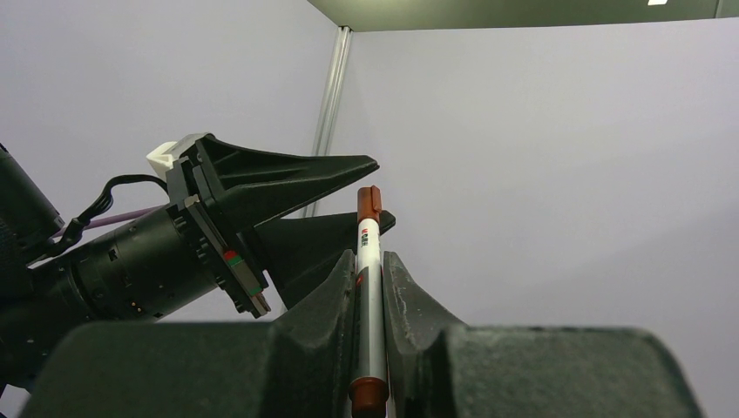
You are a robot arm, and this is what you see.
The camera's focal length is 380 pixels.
Taking depth into account, what's the distance between the marker at (369, 239) and the point at (30, 326) (centimeters)?
17.0 cm
Hey, which is nearer the camera, the marker at (369, 239) or the point at (138, 44)?
the marker at (369, 239)
Please tell me the depth of the point at (647, 306) as seen from the camera. Report lengths in centimeters.
61.3 cm
